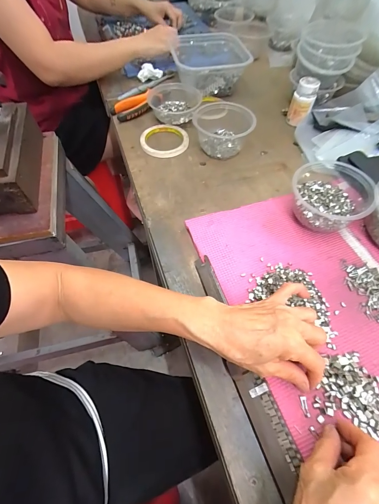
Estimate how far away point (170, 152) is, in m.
0.534
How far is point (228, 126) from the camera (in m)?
0.500
